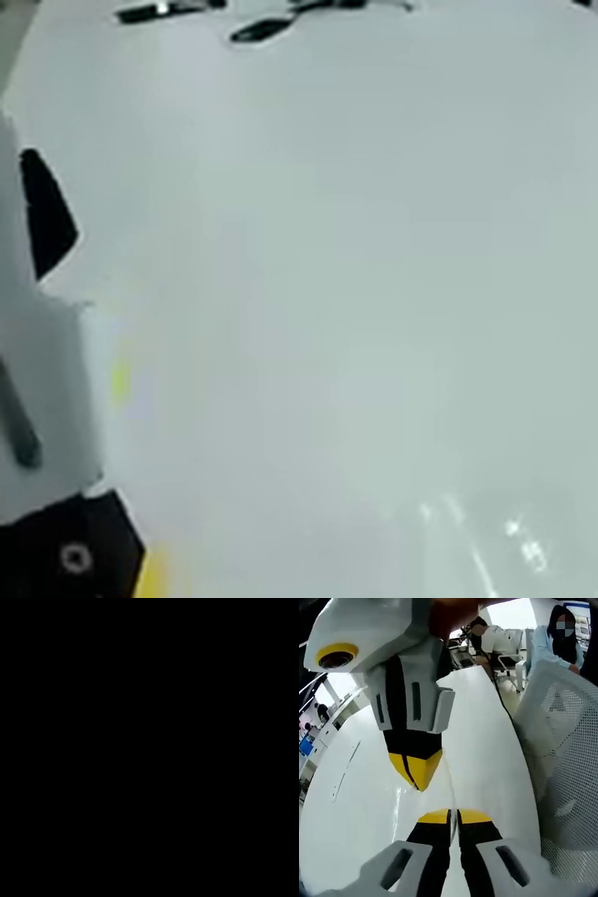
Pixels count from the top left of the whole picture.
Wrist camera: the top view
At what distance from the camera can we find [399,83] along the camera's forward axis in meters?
0.666

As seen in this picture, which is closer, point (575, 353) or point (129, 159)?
point (575, 353)

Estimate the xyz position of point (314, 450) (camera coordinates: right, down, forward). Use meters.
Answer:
(0.007, 0.068, 0.284)

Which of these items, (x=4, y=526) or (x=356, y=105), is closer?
(x=4, y=526)

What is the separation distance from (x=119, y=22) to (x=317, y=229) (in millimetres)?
641

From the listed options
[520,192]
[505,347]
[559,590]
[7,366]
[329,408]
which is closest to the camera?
[7,366]

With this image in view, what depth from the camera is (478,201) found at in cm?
47.2

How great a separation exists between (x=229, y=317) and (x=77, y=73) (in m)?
0.483

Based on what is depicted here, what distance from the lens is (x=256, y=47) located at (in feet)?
2.452

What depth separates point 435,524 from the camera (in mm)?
257

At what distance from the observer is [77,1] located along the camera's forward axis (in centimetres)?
102.9

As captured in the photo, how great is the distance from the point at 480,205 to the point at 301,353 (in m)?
0.217

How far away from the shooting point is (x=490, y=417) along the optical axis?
306 millimetres

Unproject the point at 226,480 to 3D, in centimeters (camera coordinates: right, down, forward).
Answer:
(-3.2, 7.8, 26.9)

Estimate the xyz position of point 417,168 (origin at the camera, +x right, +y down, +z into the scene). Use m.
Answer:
(0.092, -0.108, 0.505)

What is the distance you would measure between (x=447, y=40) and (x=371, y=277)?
23.46 inches

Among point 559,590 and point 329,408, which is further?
point 329,408

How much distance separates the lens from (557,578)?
0.781 feet

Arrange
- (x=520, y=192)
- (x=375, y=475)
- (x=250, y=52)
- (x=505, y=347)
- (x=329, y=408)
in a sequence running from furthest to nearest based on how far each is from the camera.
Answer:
1. (x=250, y=52)
2. (x=520, y=192)
3. (x=505, y=347)
4. (x=329, y=408)
5. (x=375, y=475)

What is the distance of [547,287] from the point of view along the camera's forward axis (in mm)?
396

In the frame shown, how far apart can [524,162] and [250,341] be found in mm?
335

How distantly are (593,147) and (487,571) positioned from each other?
0.500 m

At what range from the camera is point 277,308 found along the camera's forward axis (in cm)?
36.0
